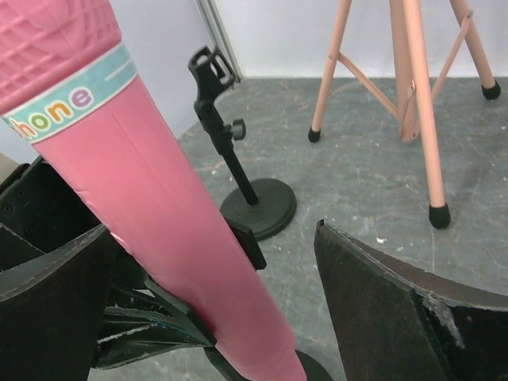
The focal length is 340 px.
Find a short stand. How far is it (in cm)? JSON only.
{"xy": [259, 205], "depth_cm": 48.0}
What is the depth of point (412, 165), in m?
0.45
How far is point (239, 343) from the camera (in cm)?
14.8
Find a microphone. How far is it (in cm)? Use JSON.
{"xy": [32, 55], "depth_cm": 8.1}
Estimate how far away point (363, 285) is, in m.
0.10
